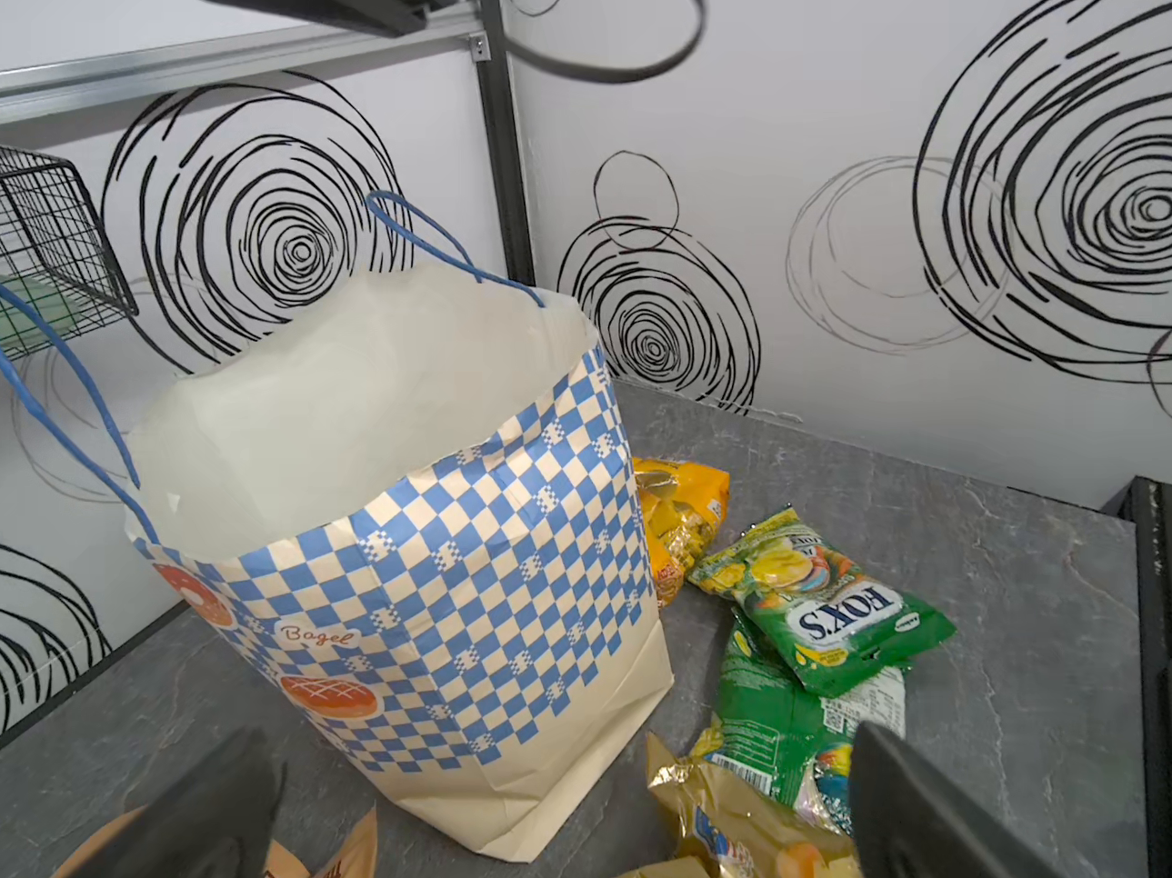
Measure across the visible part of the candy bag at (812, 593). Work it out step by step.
Real span: about 14.6 cm
Opposite edges: (746, 532), (889, 665)
Apparent span = sqrt((889 - 746)^2 + (665 - 532)^2) = 195 px
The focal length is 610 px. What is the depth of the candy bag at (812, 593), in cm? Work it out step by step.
Depth = focal length * real span / apparent span = 610 * 14.6 / 195 = 45.7 cm
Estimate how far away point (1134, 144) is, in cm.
46.9
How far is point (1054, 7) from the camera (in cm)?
46.1
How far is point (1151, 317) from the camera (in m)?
0.51
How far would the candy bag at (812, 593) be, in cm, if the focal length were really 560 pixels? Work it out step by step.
Depth = focal length * real span / apparent span = 560 * 14.6 / 195 = 41.9 cm
